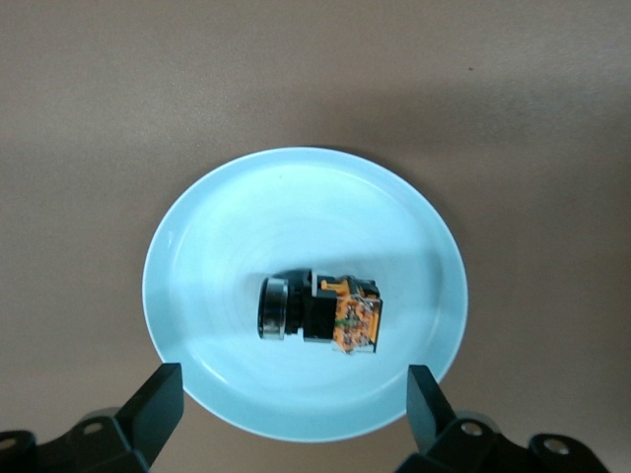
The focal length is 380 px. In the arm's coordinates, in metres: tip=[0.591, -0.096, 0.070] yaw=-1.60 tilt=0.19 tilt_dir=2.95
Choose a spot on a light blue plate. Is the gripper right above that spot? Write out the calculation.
Light blue plate: at (274, 211)
Spot straight below the gripper: (301, 334)
Offset right in the picture ≈ -0.016 m
Offset up in the picture ≈ 0.063 m
Picture right, in the arm's axes = (cos(yaw), sin(yaw)) = (cos(-1.60), sin(-1.60)) = (-0.029, -1.000)
Picture up, in the arm's axes = (-sin(yaw), cos(yaw)) = (1.000, -0.029)
Move = offset right × picture right + offset up × picture up = -0.016 × (-0.029, -1.000) + 0.063 × (1.000, -0.029) = (0.063, 0.014) m
Target = tip + move = (0.591, -0.096) + (0.063, 0.014) = (0.654, -0.082) m
Distance to move = √(0.063² + 0.014²) = 0.065 m
Lined up (within 0.02 m)? 0.065 ≥ 0.02, so no
